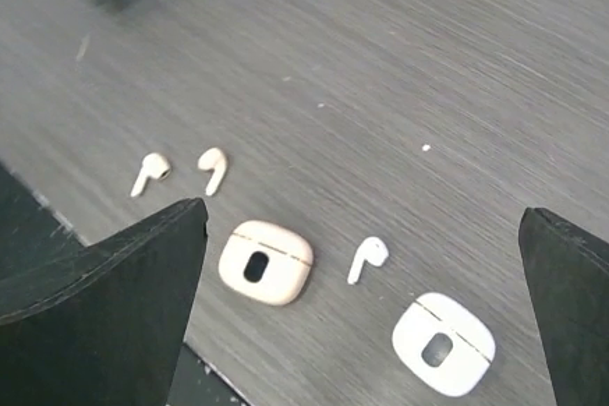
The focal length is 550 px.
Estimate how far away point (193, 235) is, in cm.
14.1
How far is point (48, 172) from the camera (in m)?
0.380
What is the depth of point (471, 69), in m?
0.387
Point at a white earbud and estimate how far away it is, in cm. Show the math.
Pixel: (372, 253)
Opposite edges: (347, 278), (383, 242)
Size in the image = sqrt((383 - 347)^2 + (278 - 242)^2) = 51 px
Real size ≈ 3.1 cm
Distance from the camera = focal length * real size / size in the image = 550 * 3.1 / 51 = 33.4 cm
